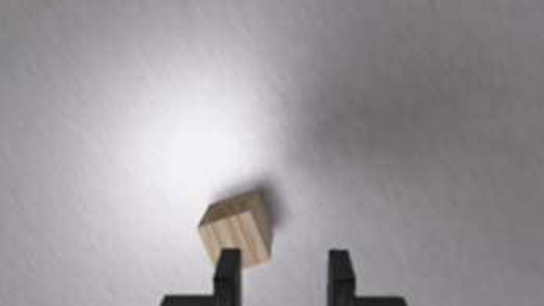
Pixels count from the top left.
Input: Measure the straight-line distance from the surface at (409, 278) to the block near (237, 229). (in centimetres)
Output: 9.6 centimetres
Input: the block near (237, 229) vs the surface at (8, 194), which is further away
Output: The surface at (8, 194)
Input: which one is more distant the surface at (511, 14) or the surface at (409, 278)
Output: The surface at (409, 278)
